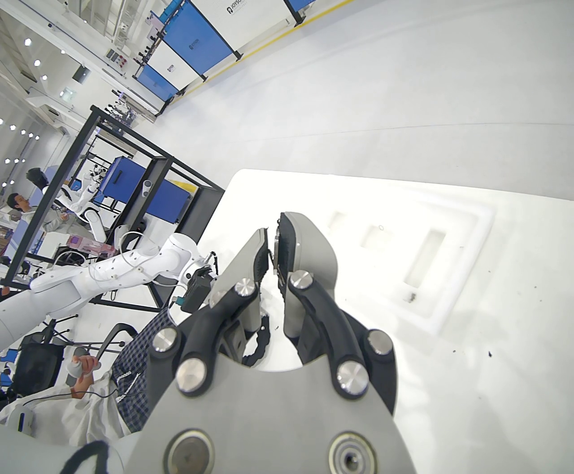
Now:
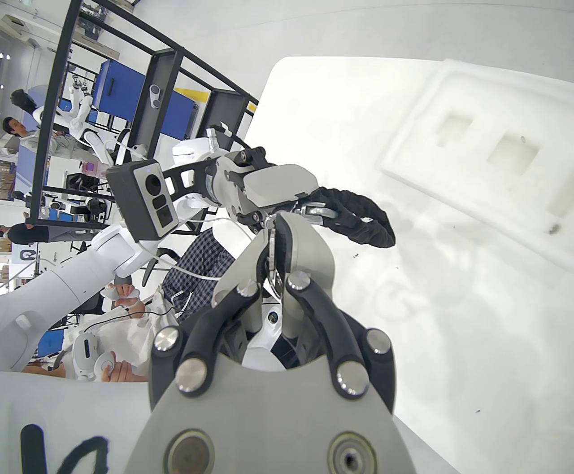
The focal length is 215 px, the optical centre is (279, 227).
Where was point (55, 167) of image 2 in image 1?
[50, 240]
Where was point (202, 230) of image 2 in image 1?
[166, 305]
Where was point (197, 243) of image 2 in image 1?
[156, 320]
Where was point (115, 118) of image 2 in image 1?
[118, 202]
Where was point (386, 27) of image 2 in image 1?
[338, 145]
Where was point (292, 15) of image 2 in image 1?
[272, 135]
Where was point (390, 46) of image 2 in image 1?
[341, 158]
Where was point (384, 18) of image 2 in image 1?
[337, 139]
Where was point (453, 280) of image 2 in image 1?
hidden
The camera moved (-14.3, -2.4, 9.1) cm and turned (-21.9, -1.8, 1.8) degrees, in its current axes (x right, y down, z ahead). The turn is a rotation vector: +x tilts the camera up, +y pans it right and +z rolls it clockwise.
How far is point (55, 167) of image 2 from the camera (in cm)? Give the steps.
Match in image 1: (50, 240)
Lens distortion: too large to triangulate
Depth: about 375.4 cm
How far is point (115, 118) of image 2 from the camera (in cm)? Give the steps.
Match in image 1: (118, 202)
Lens distortion: small
Without the rotation = (118, 202) rotated by (21.9, 1.8, -1.8) degrees = (107, 118)
Shift in x = 107 - 115 = -8 px, too small to triangulate
Depth: about 348.4 cm
